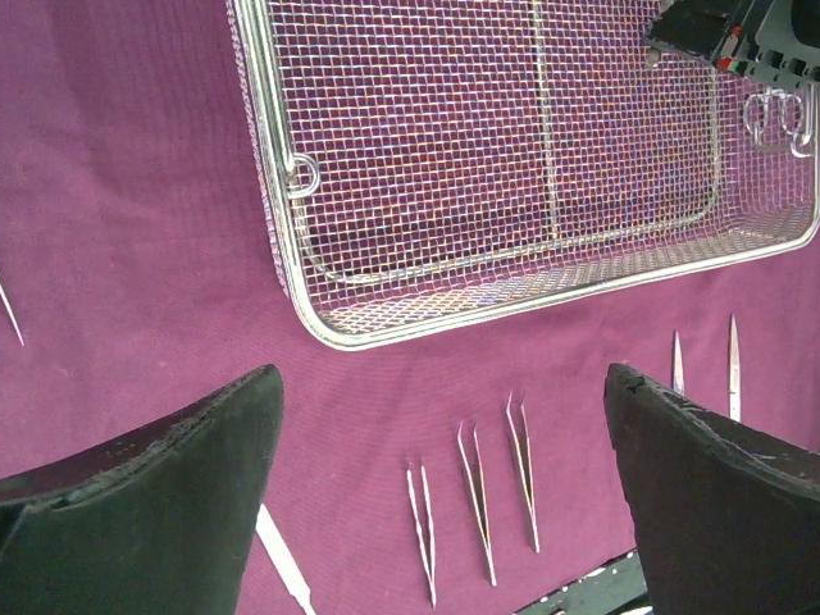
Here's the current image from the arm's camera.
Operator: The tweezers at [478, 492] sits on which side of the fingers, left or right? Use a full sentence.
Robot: Measured against the claw, the tweezers at [478, 492] lies right.
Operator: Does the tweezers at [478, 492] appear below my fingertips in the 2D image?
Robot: Yes.
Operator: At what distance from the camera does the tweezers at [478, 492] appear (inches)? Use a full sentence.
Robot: The camera sees the tweezers at [478, 492] at a depth of 13.6 in.
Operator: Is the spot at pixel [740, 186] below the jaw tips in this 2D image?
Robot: No.
